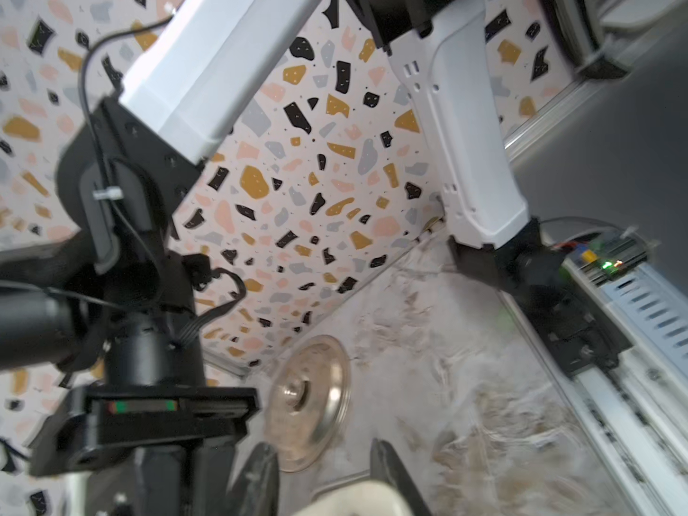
lens-to-spot at [511, 30] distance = 54.6 centimetres
the spot at [665, 463] distance from viewpoint = 27.8 centimetres
measured depth of the spot at [444, 450] = 40.2 centimetres
viewer distance to the spot at [321, 217] = 68.5 centimetres
the spot at [511, 30] to the spot at [665, 463] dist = 56.9 centimetres
camera range to the spot at [331, 13] = 50.2 centimetres
depth of the spot at [397, 239] = 73.5 centimetres
